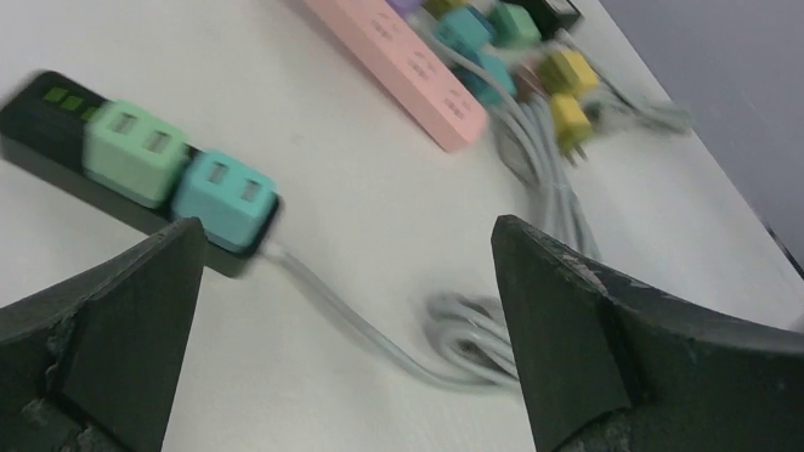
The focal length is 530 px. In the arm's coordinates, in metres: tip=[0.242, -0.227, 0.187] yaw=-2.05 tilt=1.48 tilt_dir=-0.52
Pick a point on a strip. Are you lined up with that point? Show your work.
Strip: at (33, 126)
Going straight down, the gripper lands at: (223, 364)
Error right in the picture ≈ -0.120 m
Error up in the picture ≈ 0.103 m
Picture right, in the arm's axes = (cos(yaw), sin(yaw)) = (cos(-2.05), sin(-2.05)) = (-0.461, -0.887)
Picture up, in the arm's axes = (-sin(yaw), cos(yaw)) = (0.887, -0.461)
Move = error right * picture right + error up * picture up = -0.120 * (-0.461, -0.887) + 0.103 * (0.887, -0.461) = (0.147, 0.059) m
Goal = tip + move = (0.242, -0.227) + (0.147, 0.059) = (0.389, -0.168) m
Distance to move = sqrt(0.147^2 + 0.059^2) = 0.158 m
Lined up (within 0.02 m)? 0.158 >= 0.02, so no
